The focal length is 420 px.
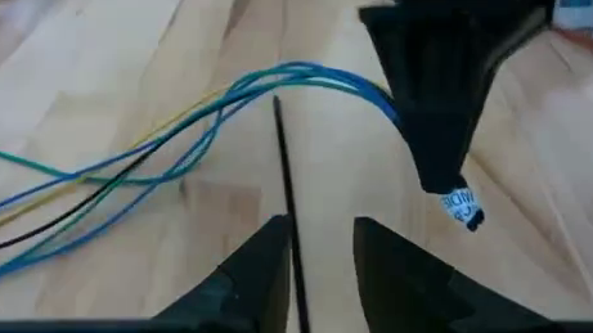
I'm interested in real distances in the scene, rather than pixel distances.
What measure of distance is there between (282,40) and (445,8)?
226 mm

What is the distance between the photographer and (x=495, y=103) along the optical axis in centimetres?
34.6

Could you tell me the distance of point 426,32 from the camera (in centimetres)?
15.5

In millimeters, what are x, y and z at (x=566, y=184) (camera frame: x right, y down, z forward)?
(189, 13, 295)

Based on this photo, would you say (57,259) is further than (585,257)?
No

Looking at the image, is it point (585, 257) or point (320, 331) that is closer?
point (320, 331)

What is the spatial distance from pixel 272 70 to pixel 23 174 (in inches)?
7.03

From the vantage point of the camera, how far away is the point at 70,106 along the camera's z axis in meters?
0.266

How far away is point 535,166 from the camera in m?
0.302

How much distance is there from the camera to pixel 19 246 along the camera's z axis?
0.652 ft

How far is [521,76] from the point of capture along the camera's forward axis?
38.3 centimetres

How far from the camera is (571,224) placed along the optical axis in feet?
0.886

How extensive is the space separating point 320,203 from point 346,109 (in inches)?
3.62

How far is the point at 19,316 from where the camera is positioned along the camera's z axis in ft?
0.585

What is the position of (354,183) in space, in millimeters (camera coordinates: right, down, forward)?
(36, 10, 263)

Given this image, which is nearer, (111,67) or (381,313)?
(381,313)

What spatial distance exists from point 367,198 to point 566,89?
0.832ft
